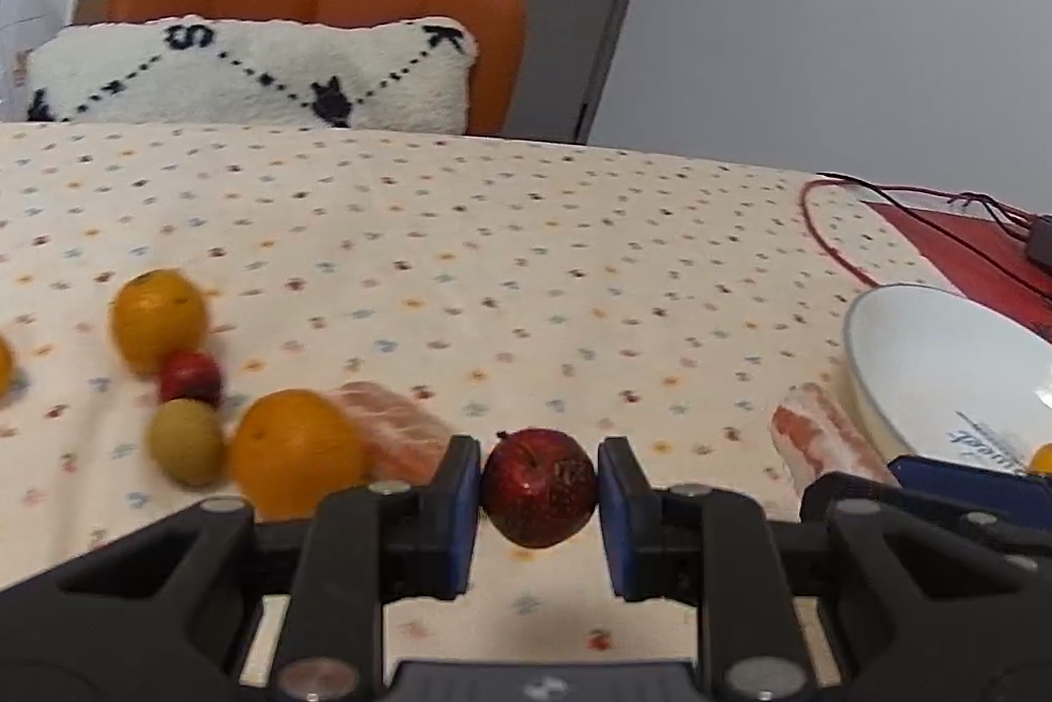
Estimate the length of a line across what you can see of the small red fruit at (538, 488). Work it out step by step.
Physical size ≈ 2.3 cm
Endpoints: (538, 429), (538, 548)
Apparent size = 548 - 429 = 119 px
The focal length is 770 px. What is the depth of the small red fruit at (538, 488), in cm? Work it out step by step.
Distance = focal length * physical size / apparent size = 770 * 2.3 / 119 = 14.9 cm
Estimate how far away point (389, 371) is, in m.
0.294
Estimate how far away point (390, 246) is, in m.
0.375
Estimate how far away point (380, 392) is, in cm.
25.7
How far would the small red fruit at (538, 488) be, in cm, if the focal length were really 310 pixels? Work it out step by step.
Distance = focal length * physical size / apparent size = 310 * 2.3 / 119 = 6.0 cm
